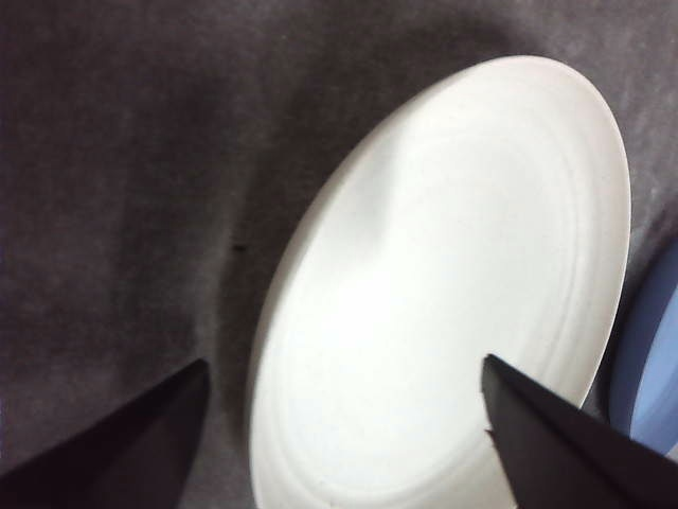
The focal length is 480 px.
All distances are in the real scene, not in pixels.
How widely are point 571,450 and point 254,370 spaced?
0.258ft

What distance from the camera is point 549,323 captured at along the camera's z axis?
0.25 meters

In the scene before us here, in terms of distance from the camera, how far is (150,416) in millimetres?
93

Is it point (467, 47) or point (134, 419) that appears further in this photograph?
point (467, 47)

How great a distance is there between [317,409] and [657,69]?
0.833 feet

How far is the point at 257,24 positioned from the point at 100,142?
1.97 inches

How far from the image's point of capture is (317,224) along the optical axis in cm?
12.2

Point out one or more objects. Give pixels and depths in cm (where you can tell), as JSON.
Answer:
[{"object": "white plate", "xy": [455, 266], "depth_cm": 19.6}, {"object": "blue plate", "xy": [657, 351]}]

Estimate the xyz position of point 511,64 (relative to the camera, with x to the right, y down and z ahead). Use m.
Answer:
(0.052, -0.060, 0.153)

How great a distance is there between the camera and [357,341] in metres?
0.17

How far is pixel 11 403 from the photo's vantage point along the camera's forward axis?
11.3 centimetres

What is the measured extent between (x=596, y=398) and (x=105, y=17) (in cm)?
34.7

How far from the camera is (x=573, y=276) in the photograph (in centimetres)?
24.2

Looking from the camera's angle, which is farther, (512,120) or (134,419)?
(512,120)

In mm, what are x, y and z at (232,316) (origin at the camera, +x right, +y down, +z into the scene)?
(-34, 18, 143)

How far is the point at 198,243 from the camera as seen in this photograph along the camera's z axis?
0.13 m

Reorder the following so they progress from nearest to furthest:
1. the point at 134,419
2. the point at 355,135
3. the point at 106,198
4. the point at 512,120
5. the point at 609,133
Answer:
the point at 134,419, the point at 106,198, the point at 355,135, the point at 512,120, the point at 609,133

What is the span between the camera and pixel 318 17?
0.444 feet
